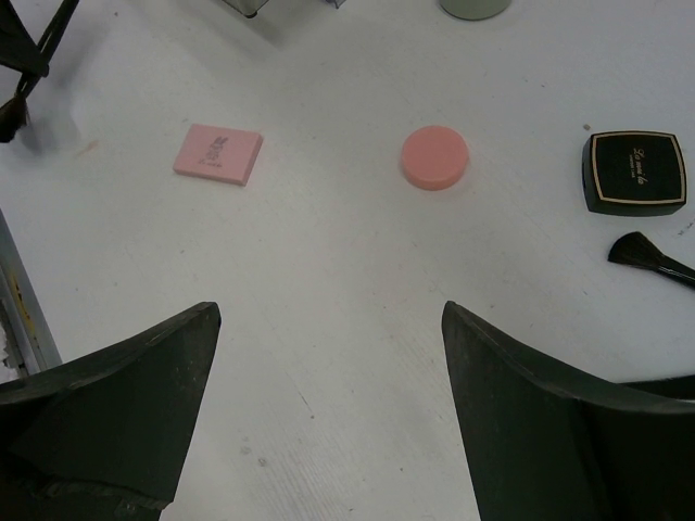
distance from the pink disc located at [434, 157] to pixel [494, 495]?
1. 29 centimeters
2. 153 centimeters
3. 88 centimeters
4. 51 centimeters
Answer: 1.
Quick one: depth of the black compact located at [635, 173]?
1. 74 centimeters
2. 32 centimeters
3. 49 centimeters
Answer: 2.
How much distance separates the camera from pixel [432, 249]?
1. 20 centimeters
2. 101 centimeters
3. 59 centimeters
4. 34 centimeters
Answer: 4.
Find the distance between the pink square compact located at [218, 154] and the black compact located at [635, 173].
1. 20 centimeters
2. 35 centimeters
3. 62 centimeters
Answer: 2.
Depth of the pink disc located at [434, 157] from the viewer?
1. 21 centimeters
2. 12 centimeters
3. 35 centimeters
Answer: 3.
Under 100 centimeters from the camera, the pink square compact located at [218, 154]?
1. No
2. Yes
Answer: 2.
